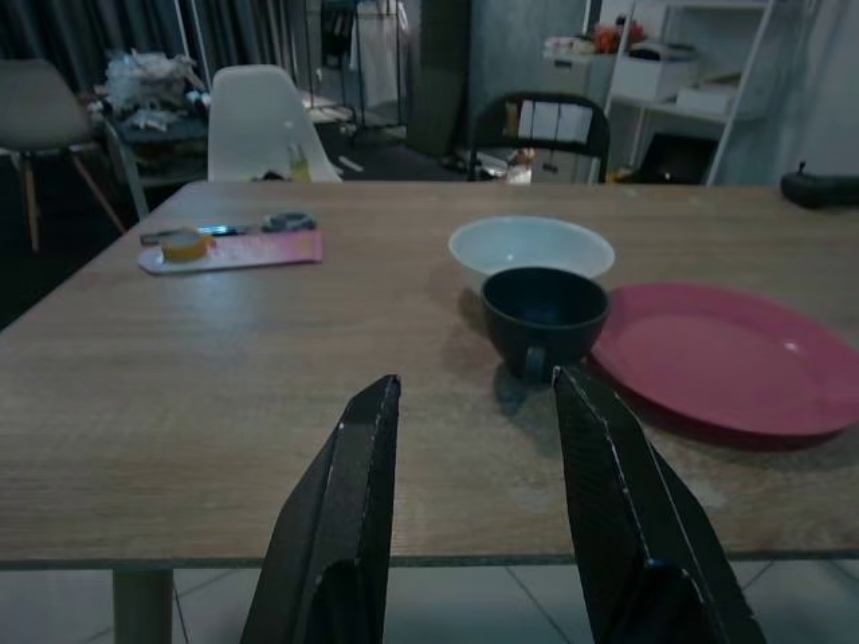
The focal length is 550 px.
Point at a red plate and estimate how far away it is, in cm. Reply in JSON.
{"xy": [726, 358], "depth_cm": 41.3}
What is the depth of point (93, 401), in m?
0.370
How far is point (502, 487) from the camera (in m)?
0.305
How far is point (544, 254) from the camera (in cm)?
53.1
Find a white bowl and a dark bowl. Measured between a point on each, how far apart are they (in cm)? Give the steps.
White bowl: at (493, 244), depth: about 53.1 cm
Dark bowl: at (556, 305), depth: about 40.8 cm
Gap across the image: about 7.0 cm
Depth gap = 53.1 - 40.8 = 12.3 cm
Straight-line distance = sqrt(gap across the image^2 + depth gap^2) = sqrt(7.0^2 + 12.3^2) = 14.2 cm
